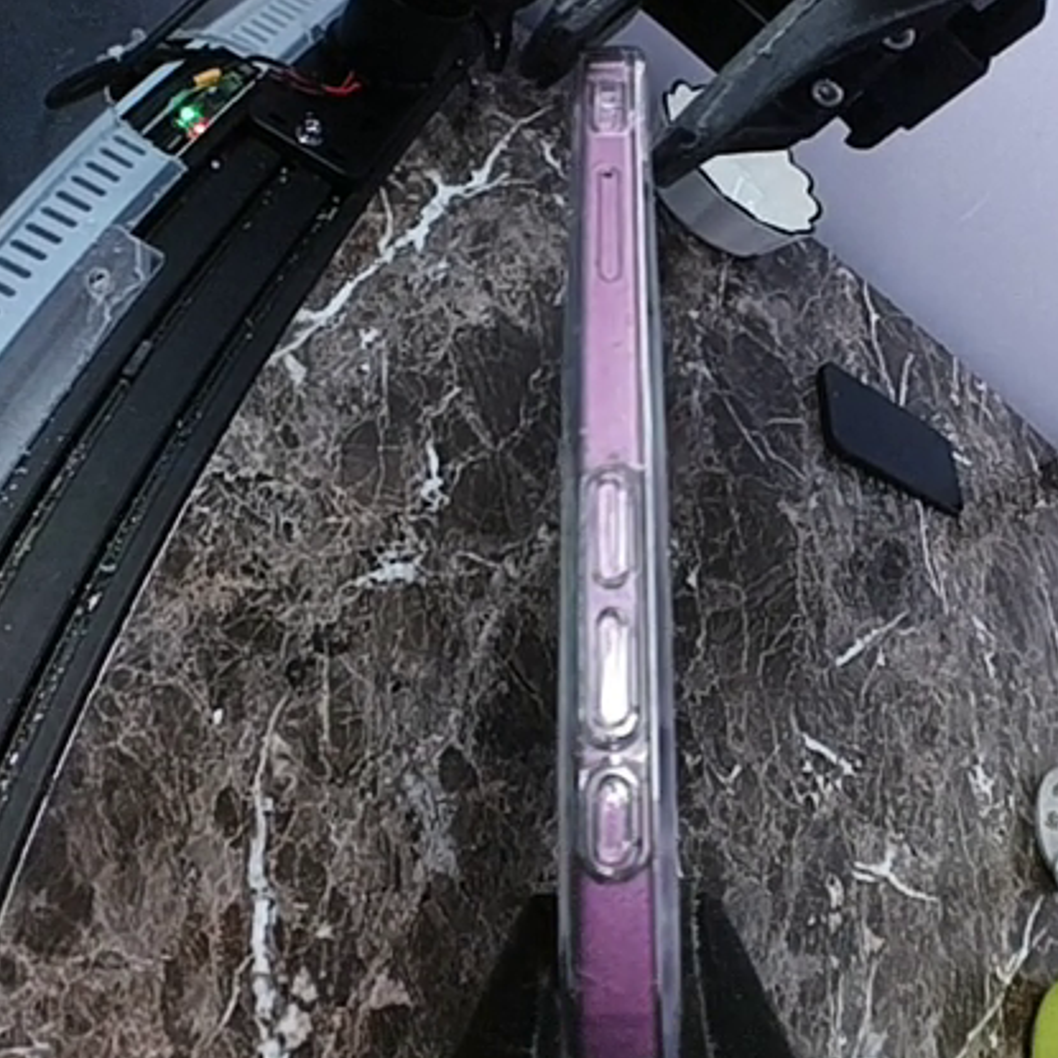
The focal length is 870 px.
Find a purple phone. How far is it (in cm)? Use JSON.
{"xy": [623, 916], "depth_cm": 6.9}
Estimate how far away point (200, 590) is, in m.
0.273
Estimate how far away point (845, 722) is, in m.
0.435
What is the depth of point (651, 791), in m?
0.075
